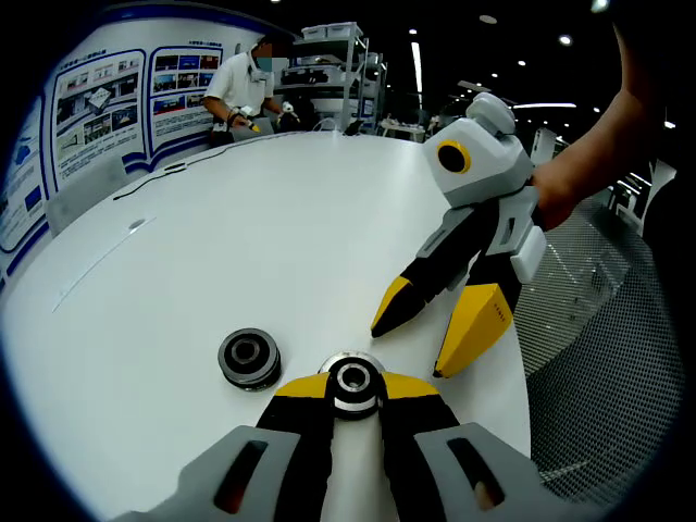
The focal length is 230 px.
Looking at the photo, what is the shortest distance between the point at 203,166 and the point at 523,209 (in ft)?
2.761

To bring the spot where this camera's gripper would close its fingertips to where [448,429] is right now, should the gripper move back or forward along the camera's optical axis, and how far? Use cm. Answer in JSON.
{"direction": "back", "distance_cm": 6.0}

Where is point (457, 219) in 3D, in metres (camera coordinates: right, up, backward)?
(0.086, 0.039, -0.172)

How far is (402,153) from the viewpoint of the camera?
0.860 metres

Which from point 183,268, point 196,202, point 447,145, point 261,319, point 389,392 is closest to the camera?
point 389,392

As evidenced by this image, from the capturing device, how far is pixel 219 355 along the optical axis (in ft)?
0.400

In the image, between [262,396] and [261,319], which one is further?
[261,319]

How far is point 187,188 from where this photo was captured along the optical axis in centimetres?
43.0

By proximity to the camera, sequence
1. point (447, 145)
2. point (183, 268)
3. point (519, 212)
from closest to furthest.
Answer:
point (519, 212) < point (447, 145) < point (183, 268)

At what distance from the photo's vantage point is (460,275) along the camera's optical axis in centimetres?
18.6

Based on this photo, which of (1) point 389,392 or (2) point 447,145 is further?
(2) point 447,145

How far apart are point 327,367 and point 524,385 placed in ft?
0.519

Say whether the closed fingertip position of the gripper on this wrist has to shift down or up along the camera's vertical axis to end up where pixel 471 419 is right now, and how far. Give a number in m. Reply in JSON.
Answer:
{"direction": "down", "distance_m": 0.043}

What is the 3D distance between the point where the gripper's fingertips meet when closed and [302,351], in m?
0.054

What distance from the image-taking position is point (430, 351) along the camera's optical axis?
0.160m

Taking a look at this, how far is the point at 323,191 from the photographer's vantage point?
40.6cm

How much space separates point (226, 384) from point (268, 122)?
184.4 centimetres

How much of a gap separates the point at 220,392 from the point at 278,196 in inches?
13.21

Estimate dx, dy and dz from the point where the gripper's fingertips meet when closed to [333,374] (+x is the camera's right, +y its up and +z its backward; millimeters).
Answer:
(-15, -3, -7)

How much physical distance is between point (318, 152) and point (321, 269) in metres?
0.647

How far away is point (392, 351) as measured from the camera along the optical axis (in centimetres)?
15.9

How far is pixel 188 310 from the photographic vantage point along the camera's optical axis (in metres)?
0.167

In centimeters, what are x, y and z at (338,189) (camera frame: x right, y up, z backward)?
(-2.6, 14.7, -41.9)

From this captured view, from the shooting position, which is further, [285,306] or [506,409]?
[285,306]

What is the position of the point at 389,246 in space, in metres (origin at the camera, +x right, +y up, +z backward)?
(0.044, 0.025, -0.272)

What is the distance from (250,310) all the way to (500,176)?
216 mm

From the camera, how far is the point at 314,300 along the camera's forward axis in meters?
0.194
